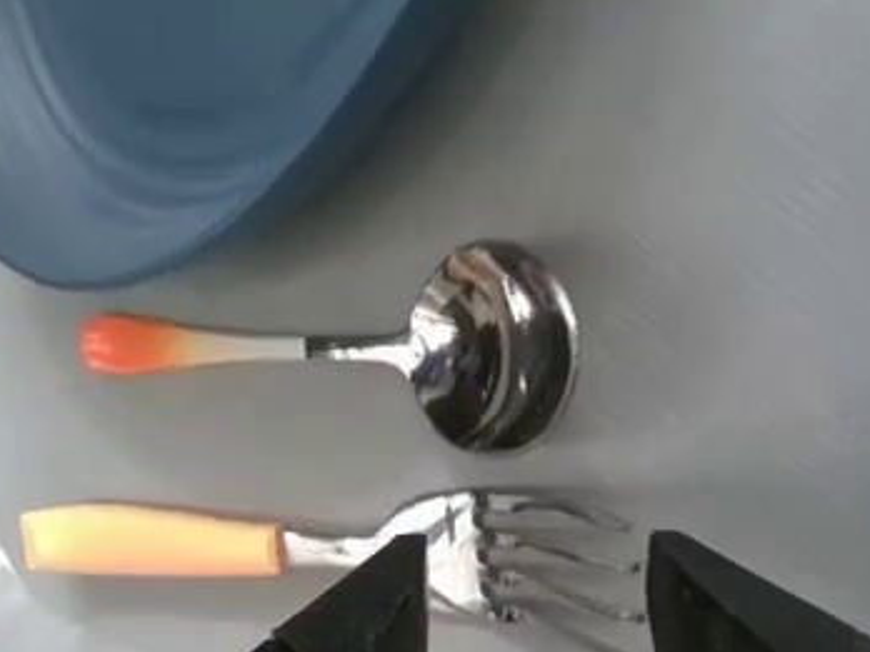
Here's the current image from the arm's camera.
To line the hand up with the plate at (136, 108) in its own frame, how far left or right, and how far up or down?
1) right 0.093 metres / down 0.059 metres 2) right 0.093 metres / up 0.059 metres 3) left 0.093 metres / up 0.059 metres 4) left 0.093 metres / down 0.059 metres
3
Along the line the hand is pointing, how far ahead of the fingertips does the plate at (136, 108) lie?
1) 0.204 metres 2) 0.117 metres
2
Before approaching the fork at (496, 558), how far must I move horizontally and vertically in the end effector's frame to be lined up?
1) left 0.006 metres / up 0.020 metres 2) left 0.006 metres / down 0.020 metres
2
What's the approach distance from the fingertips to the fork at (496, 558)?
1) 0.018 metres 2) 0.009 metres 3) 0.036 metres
3
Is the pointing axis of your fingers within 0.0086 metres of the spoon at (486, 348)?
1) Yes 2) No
2
